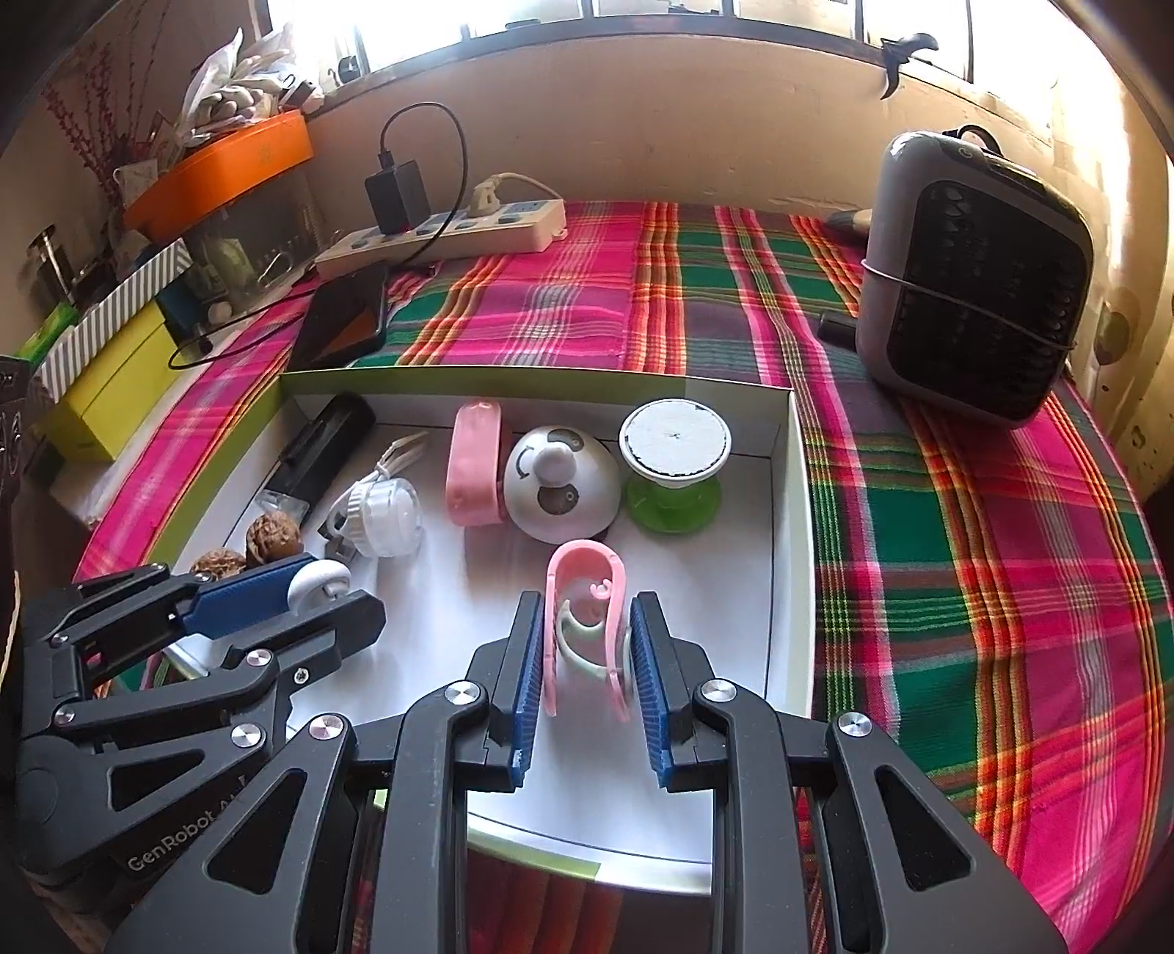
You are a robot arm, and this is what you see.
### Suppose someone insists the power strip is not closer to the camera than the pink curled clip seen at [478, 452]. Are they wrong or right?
right

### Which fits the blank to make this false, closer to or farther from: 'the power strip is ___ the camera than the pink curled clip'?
closer to

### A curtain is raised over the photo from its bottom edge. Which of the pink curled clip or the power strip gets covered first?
the pink curled clip

